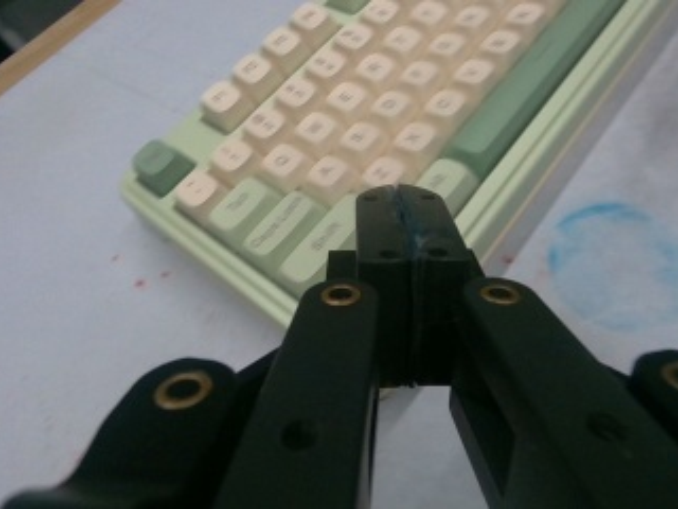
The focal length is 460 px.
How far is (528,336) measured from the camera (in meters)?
0.068

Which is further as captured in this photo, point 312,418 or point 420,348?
point 420,348

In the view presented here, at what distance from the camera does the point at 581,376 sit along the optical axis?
0.194 ft

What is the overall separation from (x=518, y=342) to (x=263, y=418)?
1.49 inches

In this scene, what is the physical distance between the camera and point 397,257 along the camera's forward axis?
3.59 inches

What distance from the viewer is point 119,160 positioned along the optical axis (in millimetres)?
297

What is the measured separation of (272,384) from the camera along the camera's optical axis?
0.061 metres

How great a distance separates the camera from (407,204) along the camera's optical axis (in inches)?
4.56

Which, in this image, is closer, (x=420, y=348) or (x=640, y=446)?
(x=640, y=446)

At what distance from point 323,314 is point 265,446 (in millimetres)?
27

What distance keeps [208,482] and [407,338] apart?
0.164ft

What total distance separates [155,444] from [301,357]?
0.82 inches

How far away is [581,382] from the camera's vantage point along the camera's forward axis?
0.058 metres

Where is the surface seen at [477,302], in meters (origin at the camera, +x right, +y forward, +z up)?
(0.024, 0.077, -0.008)

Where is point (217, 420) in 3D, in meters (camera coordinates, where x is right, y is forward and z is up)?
(-0.015, 0.058, -0.021)

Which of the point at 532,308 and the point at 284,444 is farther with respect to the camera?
the point at 532,308

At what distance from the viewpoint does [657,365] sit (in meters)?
0.061
